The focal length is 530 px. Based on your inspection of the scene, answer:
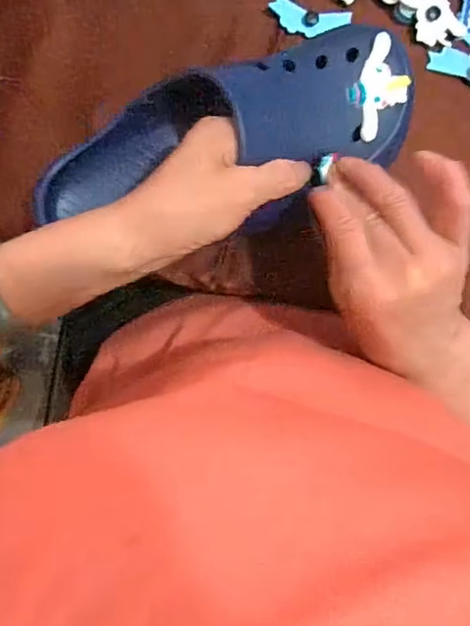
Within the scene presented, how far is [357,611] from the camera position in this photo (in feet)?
0.618

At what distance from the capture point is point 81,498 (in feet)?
0.704

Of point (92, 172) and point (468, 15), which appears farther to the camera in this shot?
point (468, 15)

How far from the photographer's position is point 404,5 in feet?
1.238

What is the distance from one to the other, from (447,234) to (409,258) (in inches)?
0.98

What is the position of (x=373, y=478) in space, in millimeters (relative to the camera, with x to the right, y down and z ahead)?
(57, 68, 229)

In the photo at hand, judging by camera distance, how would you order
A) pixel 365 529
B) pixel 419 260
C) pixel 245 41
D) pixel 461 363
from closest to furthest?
pixel 365 529 → pixel 419 260 → pixel 461 363 → pixel 245 41

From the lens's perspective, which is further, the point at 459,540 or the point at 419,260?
the point at 419,260

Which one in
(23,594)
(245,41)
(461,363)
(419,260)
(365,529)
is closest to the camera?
(23,594)

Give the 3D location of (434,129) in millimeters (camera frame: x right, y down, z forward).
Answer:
(152, -141, 399)

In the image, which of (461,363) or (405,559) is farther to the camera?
(461,363)

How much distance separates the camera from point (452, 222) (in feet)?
0.908

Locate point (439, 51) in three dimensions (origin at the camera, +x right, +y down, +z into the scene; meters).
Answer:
(0.153, -0.197, 0.389)

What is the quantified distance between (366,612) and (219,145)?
22.0cm

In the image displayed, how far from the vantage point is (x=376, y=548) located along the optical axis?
20.5 cm

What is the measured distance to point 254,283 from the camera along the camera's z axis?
37.8 cm

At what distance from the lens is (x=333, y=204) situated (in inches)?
11.57

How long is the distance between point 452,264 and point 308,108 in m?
0.126

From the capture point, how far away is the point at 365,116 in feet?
1.079

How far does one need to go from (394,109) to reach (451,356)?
0.521 feet

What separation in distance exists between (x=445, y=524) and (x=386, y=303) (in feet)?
0.347

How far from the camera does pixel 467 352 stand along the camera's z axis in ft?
1.030

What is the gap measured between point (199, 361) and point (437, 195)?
16.4 cm
